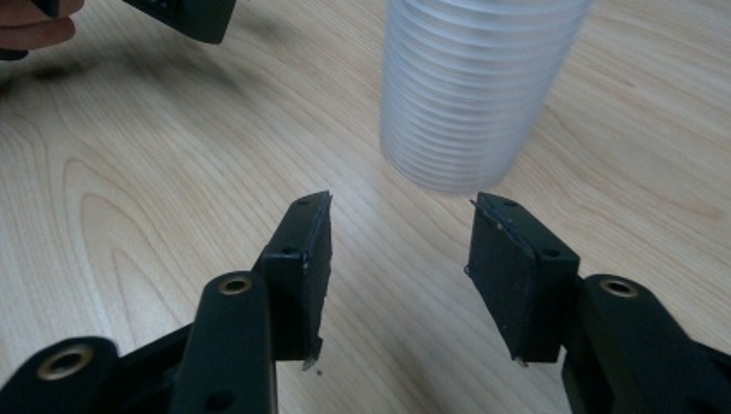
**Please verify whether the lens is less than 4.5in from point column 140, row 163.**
No.

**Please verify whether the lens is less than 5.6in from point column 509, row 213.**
Yes.

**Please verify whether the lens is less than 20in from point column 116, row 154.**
Yes.

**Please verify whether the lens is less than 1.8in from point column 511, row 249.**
No.

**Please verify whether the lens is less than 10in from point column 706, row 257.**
Yes.

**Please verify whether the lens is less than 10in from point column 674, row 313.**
Yes.

